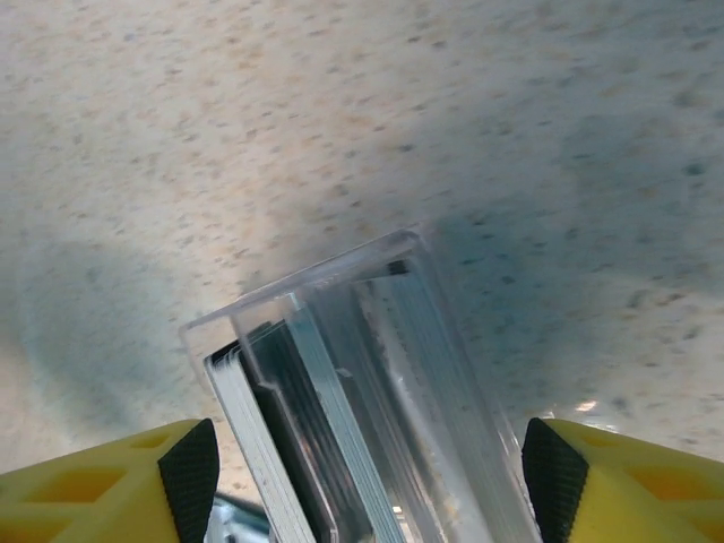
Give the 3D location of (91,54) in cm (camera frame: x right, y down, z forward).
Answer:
(-12.5, -10.2, 20.2)

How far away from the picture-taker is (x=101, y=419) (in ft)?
0.891

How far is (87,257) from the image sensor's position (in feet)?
0.785

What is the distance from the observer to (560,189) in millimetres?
125

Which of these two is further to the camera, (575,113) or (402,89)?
(402,89)

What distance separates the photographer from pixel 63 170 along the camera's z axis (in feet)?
0.758

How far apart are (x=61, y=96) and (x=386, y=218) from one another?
185 mm

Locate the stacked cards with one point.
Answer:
(283, 419)

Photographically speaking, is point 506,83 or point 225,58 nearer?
point 506,83

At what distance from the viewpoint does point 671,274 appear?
117 millimetres

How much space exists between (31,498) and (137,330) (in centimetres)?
18.7

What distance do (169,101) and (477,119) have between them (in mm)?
131

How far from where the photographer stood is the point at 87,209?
9.04 inches

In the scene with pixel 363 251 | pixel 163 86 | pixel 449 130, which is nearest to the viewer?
pixel 449 130

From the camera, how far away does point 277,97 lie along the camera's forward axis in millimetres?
161

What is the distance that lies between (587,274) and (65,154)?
25.0 cm

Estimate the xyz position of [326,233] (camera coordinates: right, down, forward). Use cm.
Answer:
(-1.4, -1.6, 16.5)

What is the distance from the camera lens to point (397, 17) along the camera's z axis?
13.5 cm
